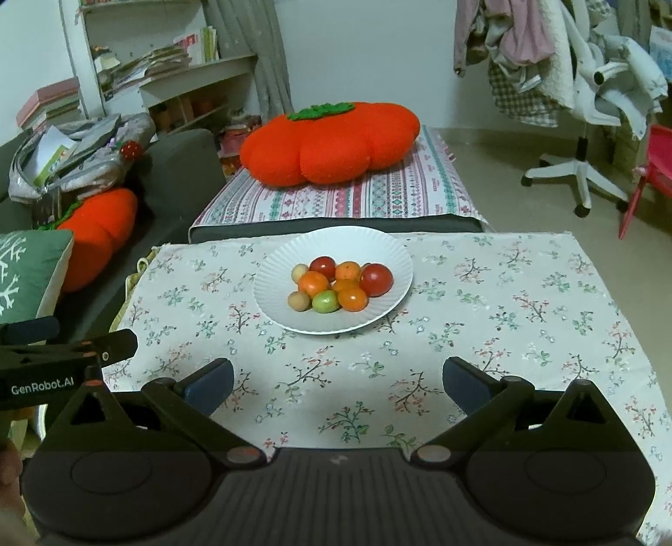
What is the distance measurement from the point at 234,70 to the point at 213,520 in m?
1.949

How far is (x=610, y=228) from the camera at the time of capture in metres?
0.960

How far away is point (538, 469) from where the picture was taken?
4.3cm

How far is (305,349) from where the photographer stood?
38.0cm

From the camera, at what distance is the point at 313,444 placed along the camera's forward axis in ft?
0.930

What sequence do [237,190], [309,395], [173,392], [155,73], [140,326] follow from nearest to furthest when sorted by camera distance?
[173,392]
[309,395]
[140,326]
[237,190]
[155,73]

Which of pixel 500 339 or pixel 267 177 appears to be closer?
pixel 500 339

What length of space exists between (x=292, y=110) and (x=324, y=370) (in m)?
1.956

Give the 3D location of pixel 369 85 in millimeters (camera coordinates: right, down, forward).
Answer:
(201, -1156, 1744)

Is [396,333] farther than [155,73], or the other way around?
[155,73]

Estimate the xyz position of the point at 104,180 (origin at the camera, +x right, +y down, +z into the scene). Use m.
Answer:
(-0.495, -0.204, 0.542)

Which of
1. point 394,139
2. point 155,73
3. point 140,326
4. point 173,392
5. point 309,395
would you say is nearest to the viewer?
point 173,392

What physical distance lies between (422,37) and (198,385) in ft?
6.666

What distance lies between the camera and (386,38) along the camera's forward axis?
1.511m

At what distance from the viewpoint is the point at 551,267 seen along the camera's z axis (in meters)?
0.422

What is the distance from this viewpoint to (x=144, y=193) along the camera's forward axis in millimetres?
666

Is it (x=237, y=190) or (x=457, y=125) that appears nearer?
(x=237, y=190)

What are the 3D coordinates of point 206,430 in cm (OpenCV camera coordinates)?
(-2.9, 3.5, 6.2)

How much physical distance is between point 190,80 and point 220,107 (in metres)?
0.614

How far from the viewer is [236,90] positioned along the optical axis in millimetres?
1767

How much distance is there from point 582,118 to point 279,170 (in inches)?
41.67

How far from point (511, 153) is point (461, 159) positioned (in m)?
0.363

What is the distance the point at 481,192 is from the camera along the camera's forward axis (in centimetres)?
130.5
